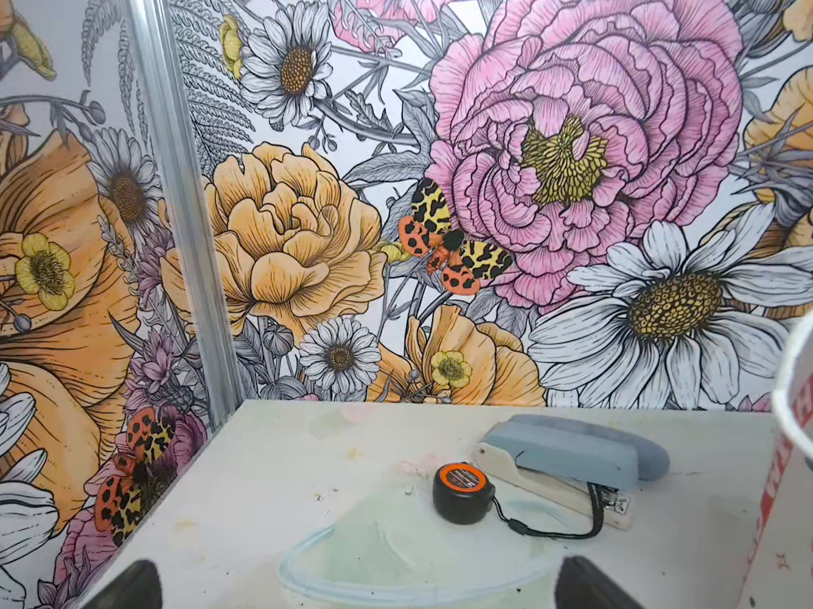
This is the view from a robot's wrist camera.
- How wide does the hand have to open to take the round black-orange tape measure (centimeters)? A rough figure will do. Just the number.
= 6
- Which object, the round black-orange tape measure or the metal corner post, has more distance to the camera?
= metal corner post
